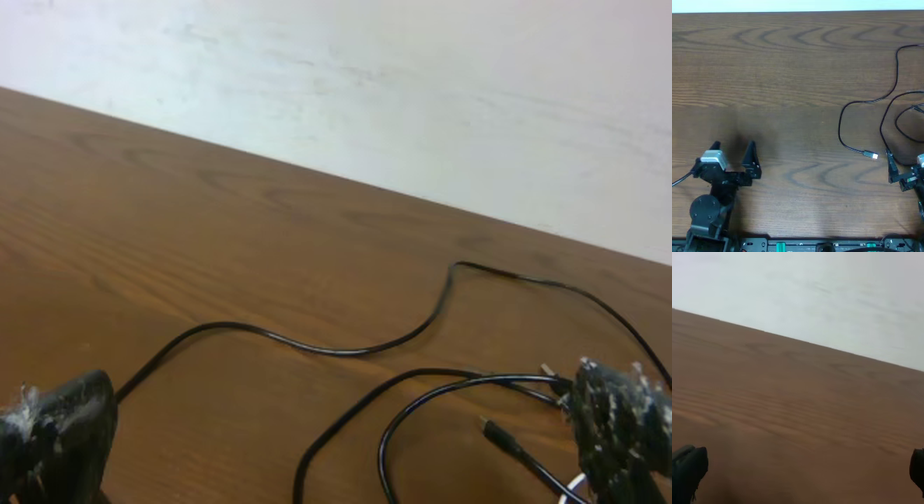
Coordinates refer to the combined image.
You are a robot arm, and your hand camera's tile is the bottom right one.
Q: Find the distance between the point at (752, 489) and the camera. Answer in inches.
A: Looks like 9.7 in.
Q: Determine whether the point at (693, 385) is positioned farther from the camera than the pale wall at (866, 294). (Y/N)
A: N.
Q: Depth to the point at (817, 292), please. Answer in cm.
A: Somewhere near 53.7 cm.
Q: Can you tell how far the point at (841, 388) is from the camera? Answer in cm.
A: Estimated at 46.4 cm.
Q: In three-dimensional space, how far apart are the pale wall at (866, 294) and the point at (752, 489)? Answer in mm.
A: Roughly 485 mm.
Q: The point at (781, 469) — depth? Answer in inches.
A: Approximately 10.9 in.
